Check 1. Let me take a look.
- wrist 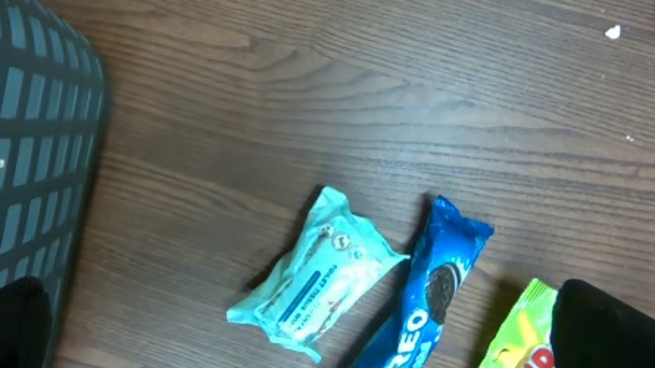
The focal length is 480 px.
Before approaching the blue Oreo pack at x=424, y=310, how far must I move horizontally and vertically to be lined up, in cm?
right 9.3 centimetres and down 18.8 centimetres

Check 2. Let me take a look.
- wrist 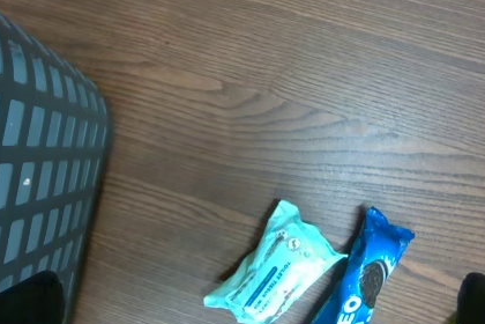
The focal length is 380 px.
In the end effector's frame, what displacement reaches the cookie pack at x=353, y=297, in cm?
right 9.1 centimetres, down 19.4 centimetres and forward 18.5 centimetres

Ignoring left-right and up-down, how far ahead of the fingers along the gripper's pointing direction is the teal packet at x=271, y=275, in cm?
20.0 centimetres

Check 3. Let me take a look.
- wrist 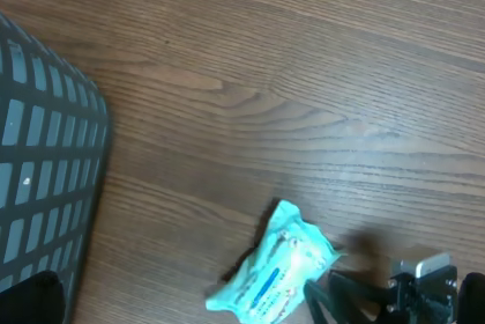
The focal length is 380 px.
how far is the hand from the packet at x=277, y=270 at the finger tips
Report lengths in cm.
26.5 centimetres

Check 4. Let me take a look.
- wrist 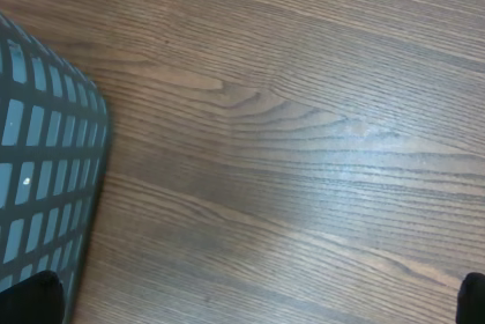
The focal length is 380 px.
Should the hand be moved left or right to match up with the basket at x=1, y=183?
left

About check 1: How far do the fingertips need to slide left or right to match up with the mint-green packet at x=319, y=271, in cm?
right 1.9 centimetres

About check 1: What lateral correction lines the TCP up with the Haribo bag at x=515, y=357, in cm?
right 16.4 centimetres

